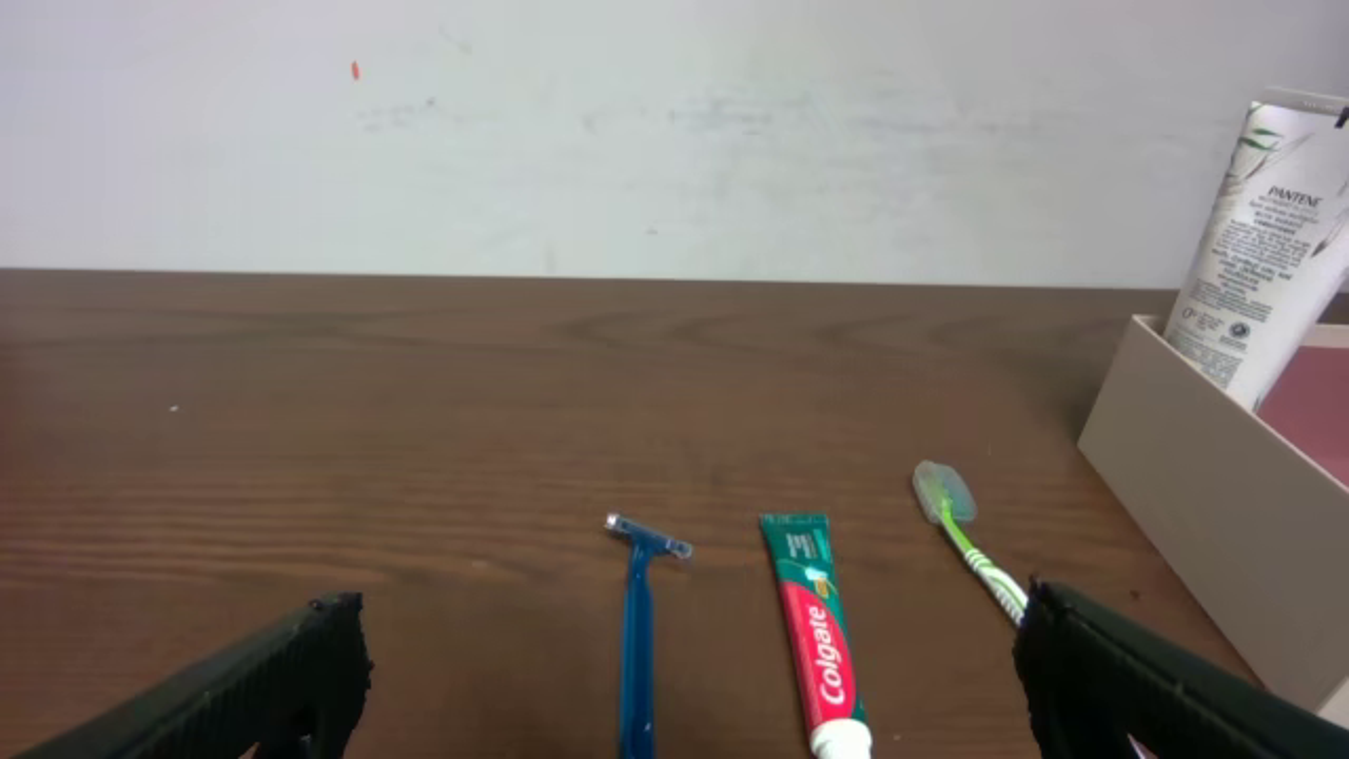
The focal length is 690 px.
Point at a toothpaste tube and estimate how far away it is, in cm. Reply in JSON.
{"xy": [793, 530], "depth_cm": 34.2}
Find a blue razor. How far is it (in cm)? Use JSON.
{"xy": [648, 540], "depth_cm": 33.9}
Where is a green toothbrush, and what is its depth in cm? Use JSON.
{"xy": [943, 494], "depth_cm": 36.7}
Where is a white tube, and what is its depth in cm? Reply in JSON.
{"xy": [1272, 262], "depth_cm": 31.1}
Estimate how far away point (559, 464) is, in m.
0.39
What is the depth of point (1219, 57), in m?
0.55
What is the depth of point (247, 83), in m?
0.52
